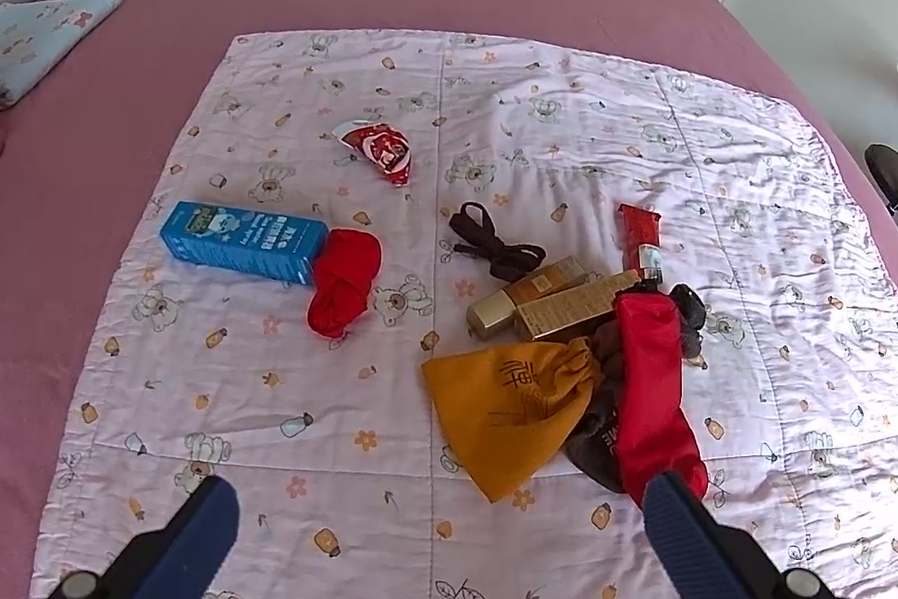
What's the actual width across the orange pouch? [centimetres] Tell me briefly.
I'd put it at 11.7 centimetres.

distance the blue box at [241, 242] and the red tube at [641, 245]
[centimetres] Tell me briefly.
My estimate is 39.8 centimetres.

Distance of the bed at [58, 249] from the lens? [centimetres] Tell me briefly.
Around 47.7 centimetres.

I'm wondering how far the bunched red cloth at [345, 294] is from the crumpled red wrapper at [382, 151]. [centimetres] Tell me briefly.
I get 20.4 centimetres.

